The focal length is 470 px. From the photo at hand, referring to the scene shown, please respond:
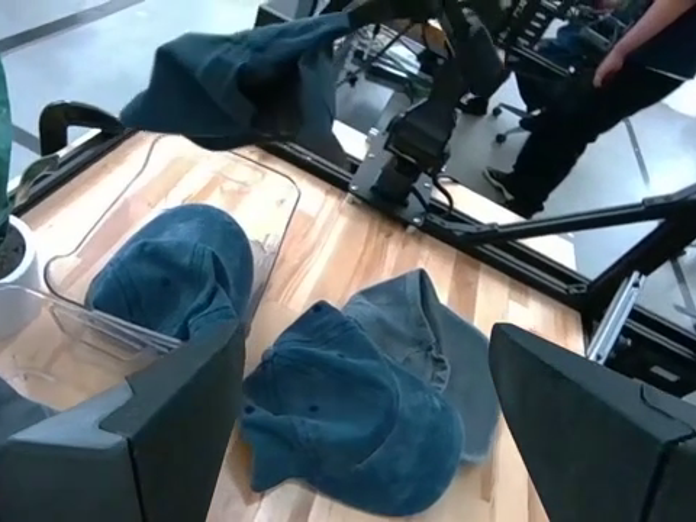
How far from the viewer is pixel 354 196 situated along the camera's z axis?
752mm

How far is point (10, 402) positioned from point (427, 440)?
354mm

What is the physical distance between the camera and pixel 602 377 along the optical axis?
7.9cm

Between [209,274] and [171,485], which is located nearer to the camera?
[171,485]

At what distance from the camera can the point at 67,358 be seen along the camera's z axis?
1.403ft

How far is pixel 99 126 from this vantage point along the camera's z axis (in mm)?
607

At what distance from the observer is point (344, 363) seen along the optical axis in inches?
18.26

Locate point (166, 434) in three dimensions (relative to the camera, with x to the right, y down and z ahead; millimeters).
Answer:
(-25, 24, 64)

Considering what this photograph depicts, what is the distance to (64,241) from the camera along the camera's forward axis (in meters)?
0.509

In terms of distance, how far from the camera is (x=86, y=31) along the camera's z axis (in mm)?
2396

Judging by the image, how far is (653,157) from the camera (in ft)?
12.085

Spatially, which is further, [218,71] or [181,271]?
[181,271]

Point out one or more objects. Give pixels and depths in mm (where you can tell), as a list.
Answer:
- table (338, 267): 646 mm
- clear bin (253, 189)

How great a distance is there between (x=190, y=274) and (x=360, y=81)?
2590mm

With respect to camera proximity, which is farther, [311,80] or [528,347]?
[311,80]

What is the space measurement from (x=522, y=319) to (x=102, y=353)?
1.867ft

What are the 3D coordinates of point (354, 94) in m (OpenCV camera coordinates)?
(0.035, -0.937, 2.660)

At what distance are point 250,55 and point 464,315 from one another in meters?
0.473
